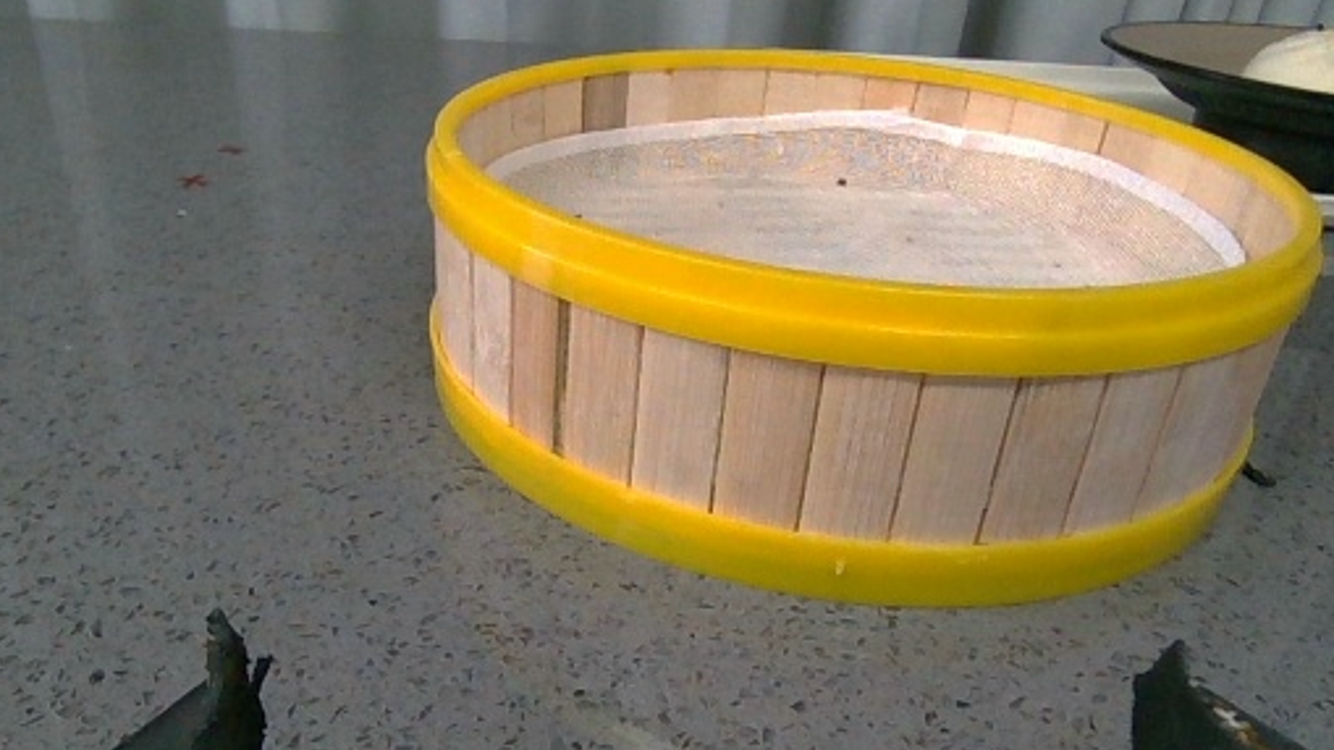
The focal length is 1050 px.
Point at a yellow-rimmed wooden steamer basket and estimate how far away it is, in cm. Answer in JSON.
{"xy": [790, 428], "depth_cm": 19.7}
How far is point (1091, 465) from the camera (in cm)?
20.2
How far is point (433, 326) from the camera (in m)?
0.272
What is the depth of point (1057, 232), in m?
0.334
